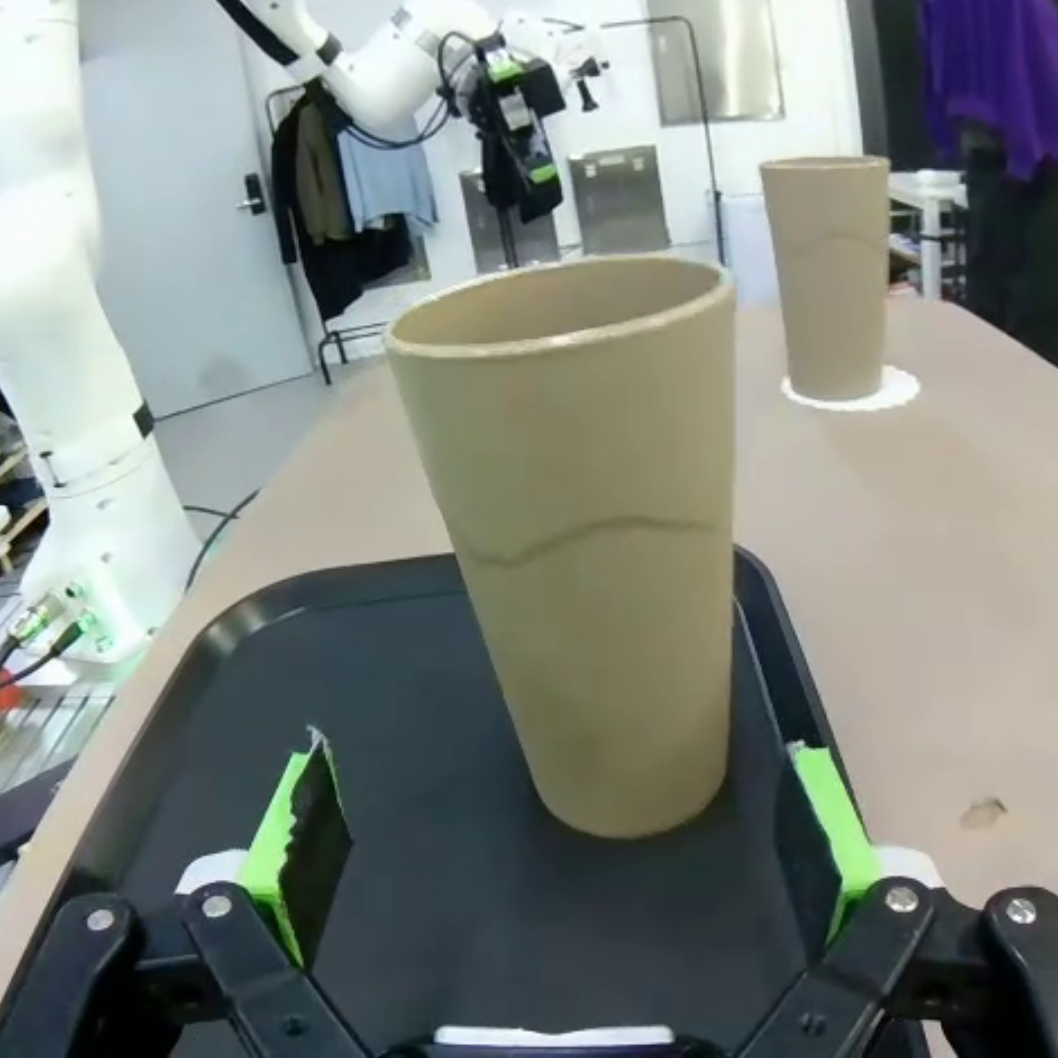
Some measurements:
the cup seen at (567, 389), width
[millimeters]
Approximately 69 millimetres.
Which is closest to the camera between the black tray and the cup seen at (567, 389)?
The cup.
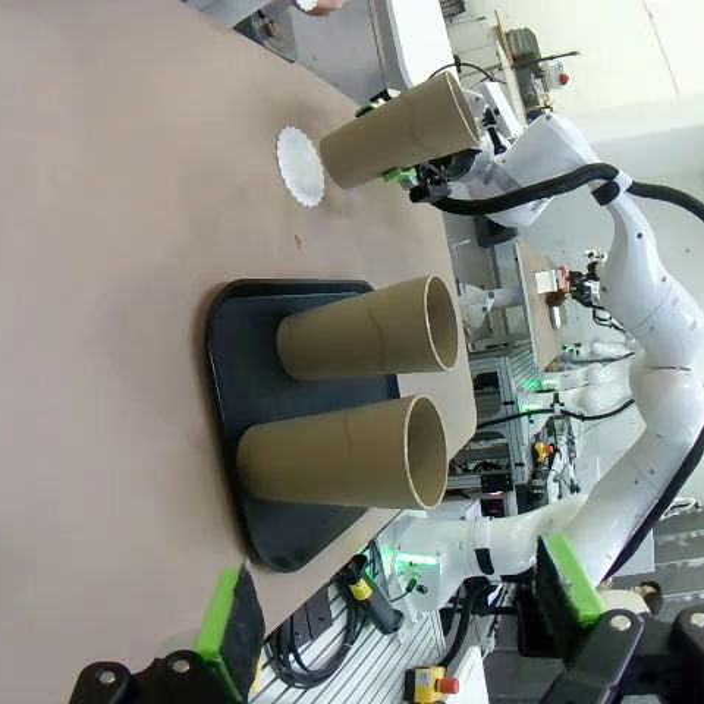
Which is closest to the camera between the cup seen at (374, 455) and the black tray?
The cup.
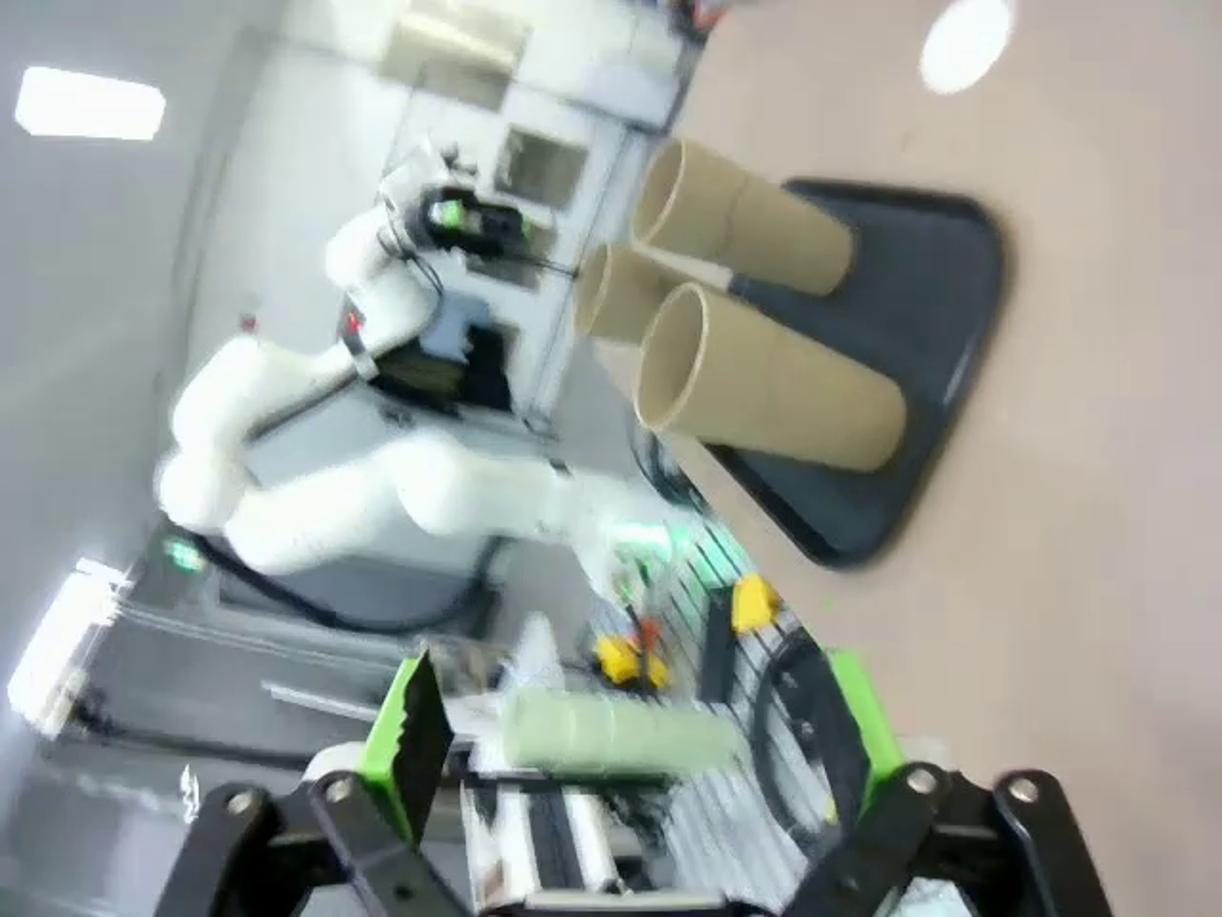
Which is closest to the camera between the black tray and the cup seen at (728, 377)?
The cup.
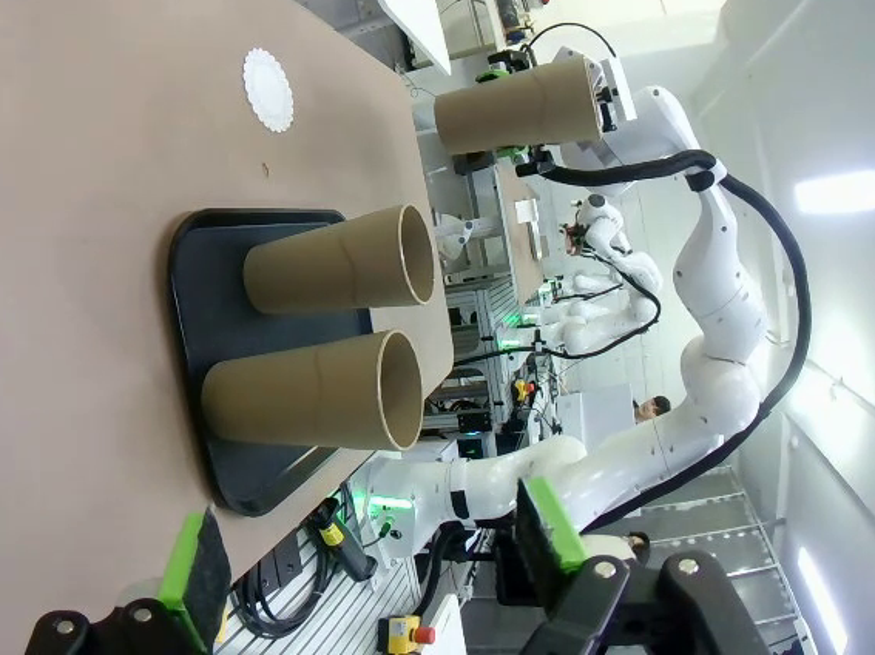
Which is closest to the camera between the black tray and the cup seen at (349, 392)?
The cup.
